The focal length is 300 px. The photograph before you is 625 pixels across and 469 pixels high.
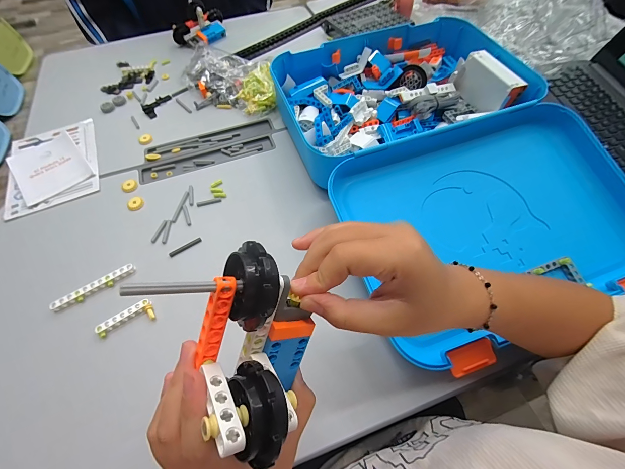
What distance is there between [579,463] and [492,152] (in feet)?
1.269

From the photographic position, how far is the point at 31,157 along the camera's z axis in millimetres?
531

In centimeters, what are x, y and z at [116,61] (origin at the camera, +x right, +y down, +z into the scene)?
(-45.3, -40.2, 69.2)

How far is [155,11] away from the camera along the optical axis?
0.814 meters

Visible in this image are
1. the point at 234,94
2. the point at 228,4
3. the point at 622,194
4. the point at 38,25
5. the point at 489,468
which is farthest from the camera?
the point at 38,25

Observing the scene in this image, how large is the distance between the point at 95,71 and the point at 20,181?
0.315m

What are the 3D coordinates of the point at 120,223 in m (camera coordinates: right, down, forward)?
(-0.299, -0.018, 0.465)

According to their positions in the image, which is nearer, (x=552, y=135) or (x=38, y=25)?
(x=552, y=135)

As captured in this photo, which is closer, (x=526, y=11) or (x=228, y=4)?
(x=526, y=11)

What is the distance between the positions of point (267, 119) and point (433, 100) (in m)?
0.306

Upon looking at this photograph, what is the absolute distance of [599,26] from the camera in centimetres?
63.8

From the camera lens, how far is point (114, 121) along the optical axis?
0.588 m

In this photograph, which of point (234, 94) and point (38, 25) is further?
point (38, 25)

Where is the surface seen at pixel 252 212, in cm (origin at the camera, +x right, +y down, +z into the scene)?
(-9.7, -3.5, 48.1)

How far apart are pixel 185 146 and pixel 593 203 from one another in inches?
26.50

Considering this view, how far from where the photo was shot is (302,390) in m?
0.215

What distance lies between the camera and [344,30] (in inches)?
27.29

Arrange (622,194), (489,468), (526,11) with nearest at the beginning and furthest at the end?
(489,468) → (622,194) → (526,11)

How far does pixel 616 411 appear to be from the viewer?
22.2cm

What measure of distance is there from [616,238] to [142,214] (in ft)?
2.308

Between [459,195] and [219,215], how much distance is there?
366mm

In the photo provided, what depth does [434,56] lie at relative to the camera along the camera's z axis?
0.608 m

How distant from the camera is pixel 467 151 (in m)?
0.448
